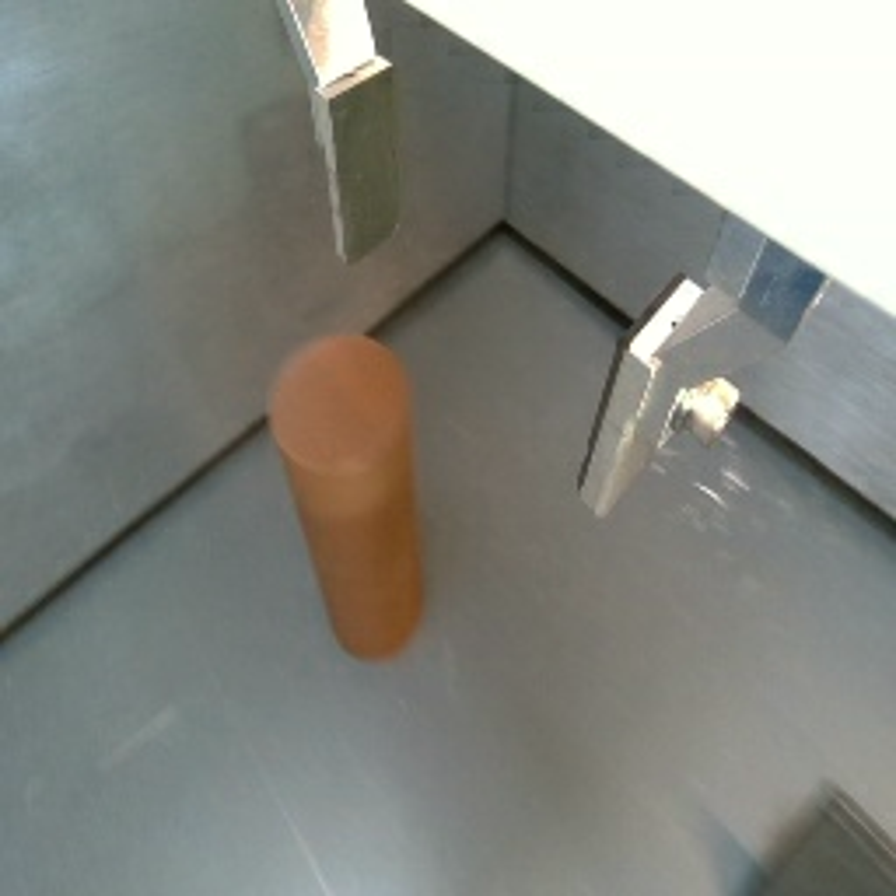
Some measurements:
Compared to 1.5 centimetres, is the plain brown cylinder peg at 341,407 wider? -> Yep.
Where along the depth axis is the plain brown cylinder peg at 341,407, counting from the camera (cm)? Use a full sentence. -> The distance between the lens and the plain brown cylinder peg at 341,407 is 15.8 centimetres.
